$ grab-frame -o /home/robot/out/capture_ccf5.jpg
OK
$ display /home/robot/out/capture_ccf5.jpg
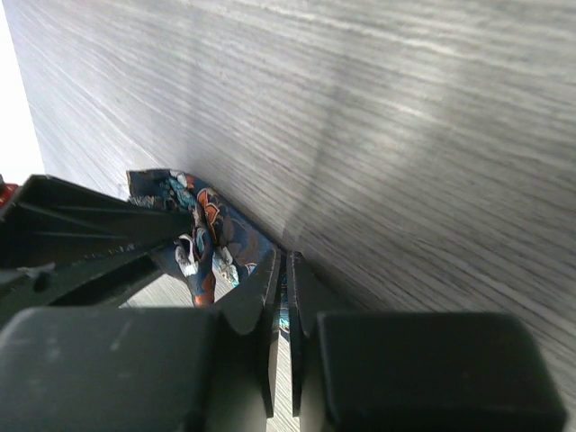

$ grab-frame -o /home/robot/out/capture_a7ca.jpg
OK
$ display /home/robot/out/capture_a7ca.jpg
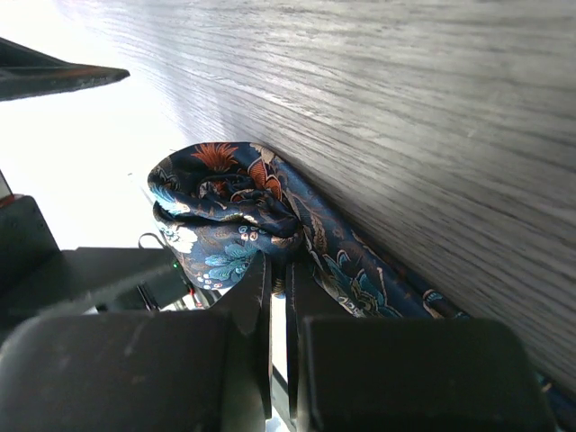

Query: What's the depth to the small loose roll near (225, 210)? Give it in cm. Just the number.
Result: 13
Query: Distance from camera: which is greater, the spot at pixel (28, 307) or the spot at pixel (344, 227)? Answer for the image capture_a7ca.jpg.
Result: spot at pixel (28, 307)
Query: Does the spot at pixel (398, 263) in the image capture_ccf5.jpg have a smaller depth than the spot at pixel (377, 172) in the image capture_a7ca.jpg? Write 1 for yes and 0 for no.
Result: 0
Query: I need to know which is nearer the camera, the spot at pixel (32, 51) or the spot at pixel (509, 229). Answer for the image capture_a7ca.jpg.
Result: spot at pixel (509, 229)
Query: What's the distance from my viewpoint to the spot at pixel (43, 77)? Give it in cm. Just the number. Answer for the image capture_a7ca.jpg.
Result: 13
